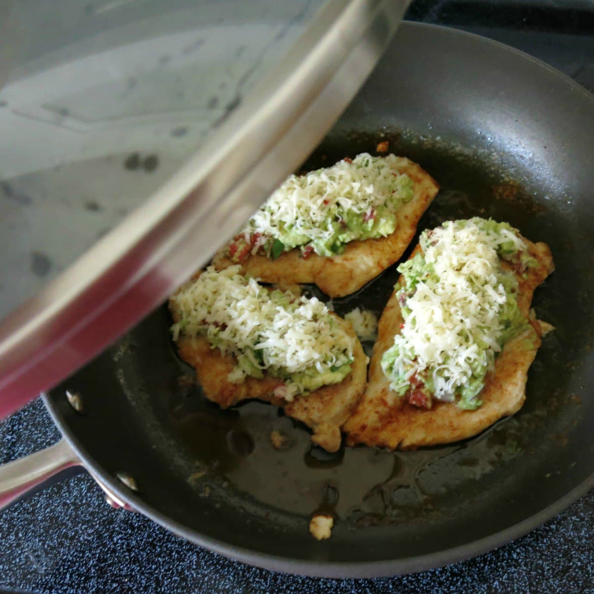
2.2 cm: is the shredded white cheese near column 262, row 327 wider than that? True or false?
True.
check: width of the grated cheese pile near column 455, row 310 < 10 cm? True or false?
True.
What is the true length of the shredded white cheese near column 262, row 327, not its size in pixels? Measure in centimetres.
9.2 cm.
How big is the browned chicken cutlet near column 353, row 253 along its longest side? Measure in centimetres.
12.7 cm.
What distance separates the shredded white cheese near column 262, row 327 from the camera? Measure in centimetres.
42.6 cm.
